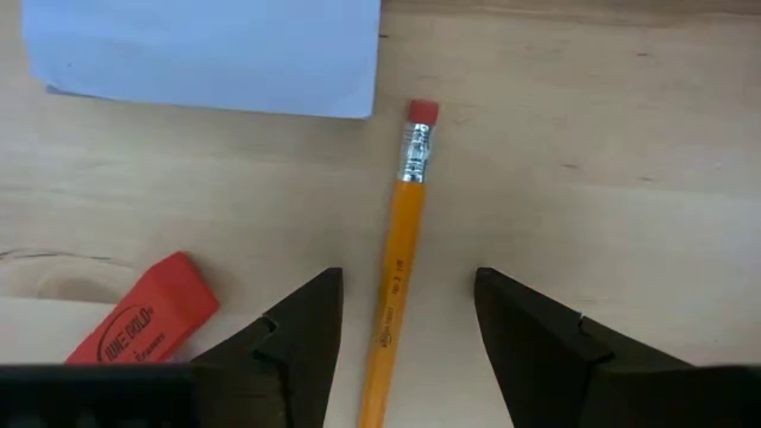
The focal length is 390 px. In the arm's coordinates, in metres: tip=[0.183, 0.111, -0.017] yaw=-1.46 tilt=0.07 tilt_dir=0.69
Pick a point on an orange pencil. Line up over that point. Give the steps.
Orange pencil: pixel (395, 285)
Going straight down, the gripper lands at: (415, 281)
Error right in the picture: about -0.006 m
Error up in the picture: about 0.000 m
Picture right, in the arm's axes = (cos(yaw), sin(yaw)) = (cos(-1.46), sin(-1.46)) = (0.111, -0.994)
Picture up, in the arm's axes = (-sin(yaw), cos(yaw)) = (0.994, 0.111)
Move = error right * picture right + error up * picture up = -0.006 * (0.111, -0.994) + 0.000 * (0.994, 0.111) = (-0.001, 0.006) m
Target = tip + move = (0.183, 0.111) + (-0.001, 0.006) = (0.182, 0.117) m
Distance to move = sqrt((-0.001)^2 + 0.006^2) = 0.006 m
Lined up already (within 0.02 m)? 0.006 < 0.02, so yes
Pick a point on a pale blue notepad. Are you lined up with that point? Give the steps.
Pale blue notepad: pixel (209, 54)
Going straight down, the gripper lands at: (415, 281)
Error right in the picture: about -0.051 m
Error up in the picture: about 0.060 m
Picture right, in the arm's axes = (cos(yaw), sin(yaw)) = (cos(-1.46), sin(-1.46)) = (0.111, -0.994)
Picture up, in the arm's axes = (-sin(yaw), cos(yaw)) = (0.994, 0.111)
Move = error right * picture right + error up * picture up = -0.051 * (0.111, -0.994) + 0.060 * (0.994, 0.111) = (0.054, 0.057) m
Target = tip + move = (0.183, 0.111) + (0.054, 0.057) = (0.237, 0.168) m
Distance to move = sqrt(0.054^2 + 0.057^2) = 0.079 m
Lined up (within 0.02 m)? 0.079 >= 0.02, so no
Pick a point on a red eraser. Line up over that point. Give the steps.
Red eraser: pixel (144, 321)
Going straight down, the gripper lands at: (415, 281)
Error right in the picture: about -0.077 m
Error up in the picture: about -0.011 m
Picture right, in the arm's axes = (cos(yaw), sin(yaw)) = (cos(-1.46), sin(-1.46)) = (0.111, -0.994)
Picture up, in the arm's axes = (-sin(yaw), cos(yaw)) = (0.994, 0.111)
Move = error right * picture right + error up * picture up = -0.077 * (0.111, -0.994) + (-0.011) * (0.994, 0.111) = (-0.019, 0.075) m
Target = tip + move = (0.183, 0.111) + (-0.019, 0.075) = (0.164, 0.186) m
Distance to move = sqrt((-0.019)^2 + 0.075^2) = 0.077 m
Lined up already (within 0.02 m)? 0.077 >= 0.02, so no
